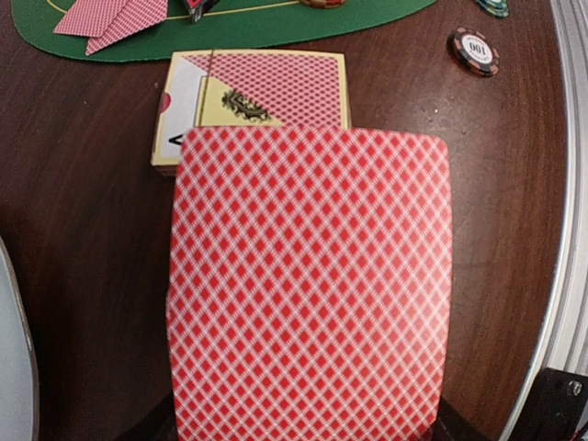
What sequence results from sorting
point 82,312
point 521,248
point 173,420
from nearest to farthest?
point 173,420 < point 82,312 < point 521,248

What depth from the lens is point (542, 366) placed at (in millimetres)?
152

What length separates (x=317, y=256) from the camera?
2.47 inches

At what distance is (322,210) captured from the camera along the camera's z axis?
0.209ft

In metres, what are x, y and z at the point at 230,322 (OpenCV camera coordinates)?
(-0.015, 0.019, 0.061)

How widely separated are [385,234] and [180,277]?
44 mm

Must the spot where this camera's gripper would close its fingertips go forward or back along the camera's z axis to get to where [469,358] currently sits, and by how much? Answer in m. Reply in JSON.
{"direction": "forward", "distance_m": 0.056}

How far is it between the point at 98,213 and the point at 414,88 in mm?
195

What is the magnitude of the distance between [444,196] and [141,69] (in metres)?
0.180

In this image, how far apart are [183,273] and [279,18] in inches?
6.79

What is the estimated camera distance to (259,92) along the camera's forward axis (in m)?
0.135

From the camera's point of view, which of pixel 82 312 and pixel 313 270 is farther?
pixel 82 312

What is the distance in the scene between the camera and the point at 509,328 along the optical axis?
0.154m

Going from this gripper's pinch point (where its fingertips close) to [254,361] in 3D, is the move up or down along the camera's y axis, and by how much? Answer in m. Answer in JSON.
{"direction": "up", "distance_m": 0.025}

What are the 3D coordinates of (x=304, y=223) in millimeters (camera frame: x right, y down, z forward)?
(1, -1, 63)

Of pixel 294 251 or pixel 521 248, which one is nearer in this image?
pixel 294 251

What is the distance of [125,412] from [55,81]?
0.701 ft

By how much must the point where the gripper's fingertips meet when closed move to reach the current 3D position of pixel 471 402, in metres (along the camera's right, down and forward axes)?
(0.101, 0.051, 0.053)

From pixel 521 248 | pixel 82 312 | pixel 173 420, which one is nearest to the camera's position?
pixel 173 420

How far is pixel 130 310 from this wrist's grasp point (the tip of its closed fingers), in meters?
0.100

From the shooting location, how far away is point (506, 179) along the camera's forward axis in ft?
0.541

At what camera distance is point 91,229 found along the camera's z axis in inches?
5.51

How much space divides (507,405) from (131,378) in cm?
22.6

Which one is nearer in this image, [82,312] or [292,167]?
[292,167]

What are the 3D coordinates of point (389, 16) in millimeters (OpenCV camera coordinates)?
(59, -144, 170)

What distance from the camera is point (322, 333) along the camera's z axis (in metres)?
0.061

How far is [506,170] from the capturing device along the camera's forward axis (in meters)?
0.166
